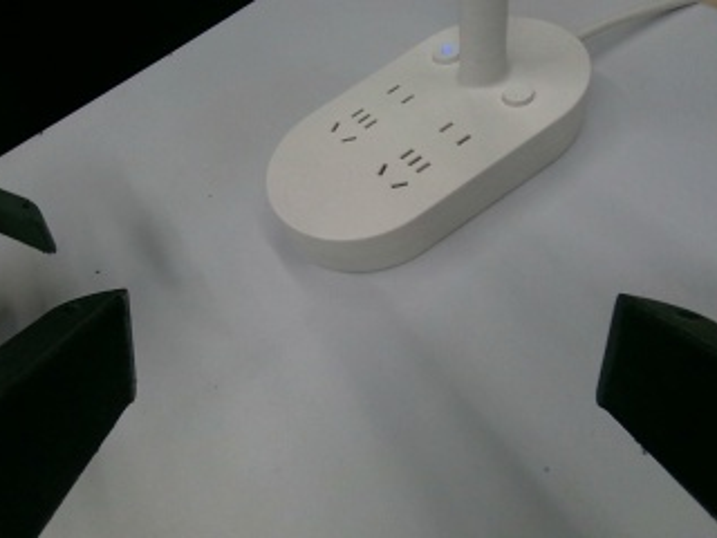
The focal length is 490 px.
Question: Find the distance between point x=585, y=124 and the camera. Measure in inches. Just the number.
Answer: 10.5

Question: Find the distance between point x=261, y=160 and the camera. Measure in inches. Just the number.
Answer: 12.1

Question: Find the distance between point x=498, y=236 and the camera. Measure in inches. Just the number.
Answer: 9.5

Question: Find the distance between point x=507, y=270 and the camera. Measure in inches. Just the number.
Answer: 9.1

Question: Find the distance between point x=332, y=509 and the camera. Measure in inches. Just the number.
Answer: 7.5

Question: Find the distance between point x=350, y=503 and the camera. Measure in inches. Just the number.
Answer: 7.5

